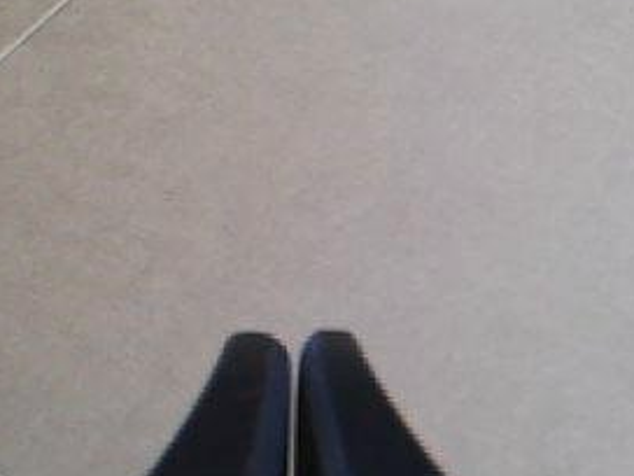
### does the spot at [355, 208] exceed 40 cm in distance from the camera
No.

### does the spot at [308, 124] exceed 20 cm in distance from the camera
Yes.

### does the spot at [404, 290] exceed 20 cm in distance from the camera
Yes.

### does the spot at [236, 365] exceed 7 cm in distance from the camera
Yes.

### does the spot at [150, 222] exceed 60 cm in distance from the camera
No.

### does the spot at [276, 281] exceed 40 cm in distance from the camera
No.

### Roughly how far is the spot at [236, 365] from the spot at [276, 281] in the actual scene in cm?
15.8 cm.

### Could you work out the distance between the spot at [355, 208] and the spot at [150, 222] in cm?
4.9 cm.

